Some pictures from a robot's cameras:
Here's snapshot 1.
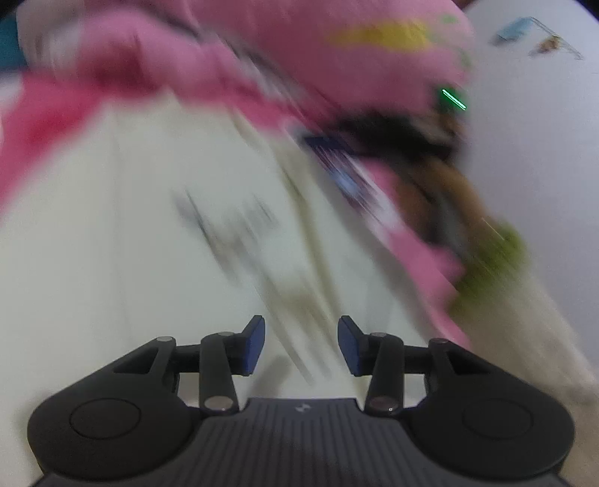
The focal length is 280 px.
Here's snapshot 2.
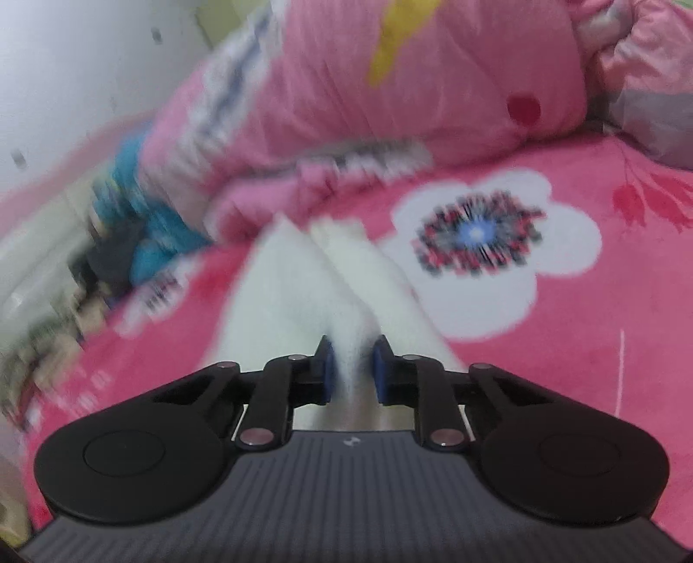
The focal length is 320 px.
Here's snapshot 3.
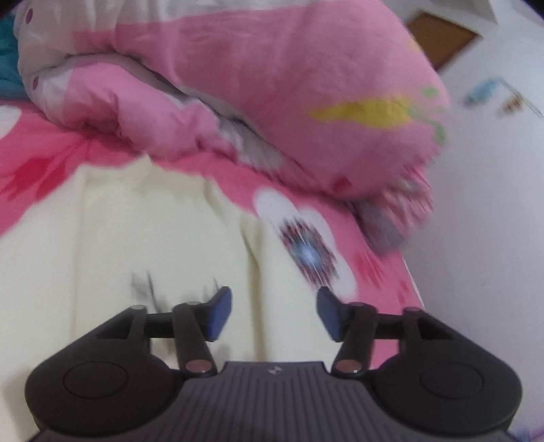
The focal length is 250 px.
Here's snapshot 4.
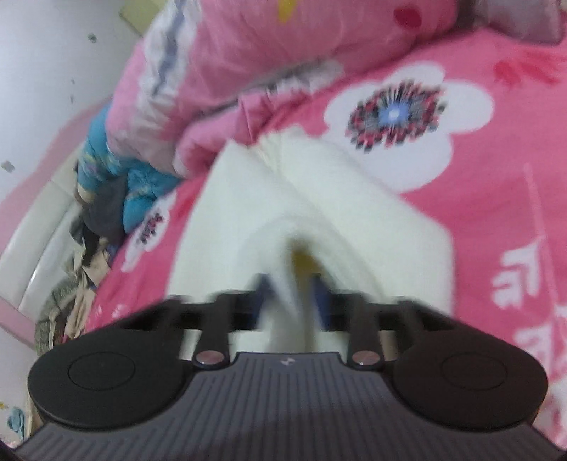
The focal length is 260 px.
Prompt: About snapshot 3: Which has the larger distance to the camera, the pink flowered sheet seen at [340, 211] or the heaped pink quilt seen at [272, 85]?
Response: the pink flowered sheet

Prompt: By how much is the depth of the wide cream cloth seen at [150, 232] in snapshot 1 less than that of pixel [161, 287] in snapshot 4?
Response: 8.8 inches

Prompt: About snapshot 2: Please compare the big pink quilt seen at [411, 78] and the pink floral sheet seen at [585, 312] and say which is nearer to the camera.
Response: the pink floral sheet

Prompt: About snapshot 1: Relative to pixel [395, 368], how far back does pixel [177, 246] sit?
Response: 3.6 inches

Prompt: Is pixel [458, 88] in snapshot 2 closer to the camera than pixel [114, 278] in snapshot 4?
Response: yes

